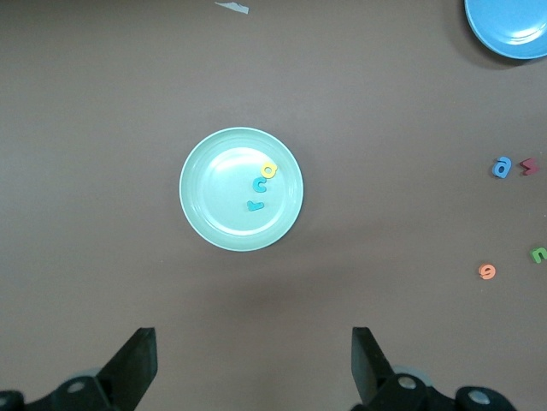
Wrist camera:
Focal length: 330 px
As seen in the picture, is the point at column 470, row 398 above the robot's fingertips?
No.

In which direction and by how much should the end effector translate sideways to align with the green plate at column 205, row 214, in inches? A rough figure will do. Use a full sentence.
Centering the tool tip on the green plate calls for a sideways translation of 4 in left.

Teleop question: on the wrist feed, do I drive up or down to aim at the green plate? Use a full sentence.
To face the green plate head-on, the arm should shift in its camera frame up.

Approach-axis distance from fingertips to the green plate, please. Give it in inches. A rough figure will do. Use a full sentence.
Measured along the approach axis, the fingertips are short of the green plate by 15 in.

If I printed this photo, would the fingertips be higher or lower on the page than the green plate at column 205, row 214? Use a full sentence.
In the photo, the fingertips appear lower than the green plate at column 205, row 214.

